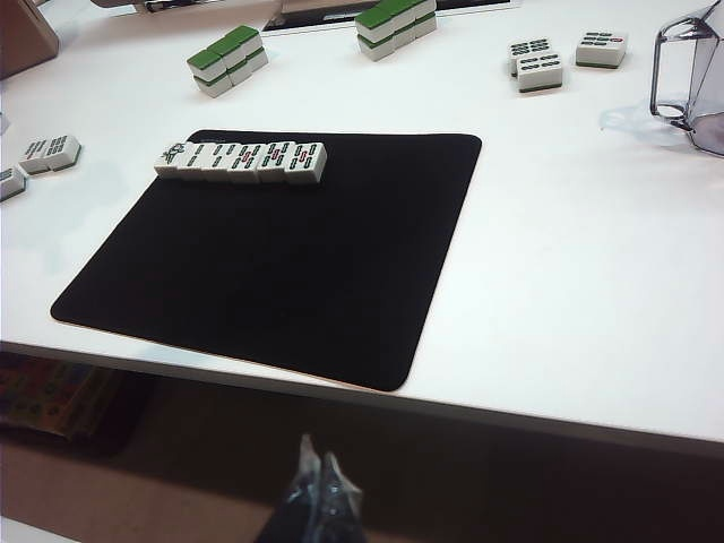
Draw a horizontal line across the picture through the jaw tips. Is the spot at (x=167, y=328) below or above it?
Above
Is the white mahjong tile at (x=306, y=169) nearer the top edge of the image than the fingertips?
Yes
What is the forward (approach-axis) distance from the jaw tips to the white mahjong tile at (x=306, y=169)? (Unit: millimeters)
427
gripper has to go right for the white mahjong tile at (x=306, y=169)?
No
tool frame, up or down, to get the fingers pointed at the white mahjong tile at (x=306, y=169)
down
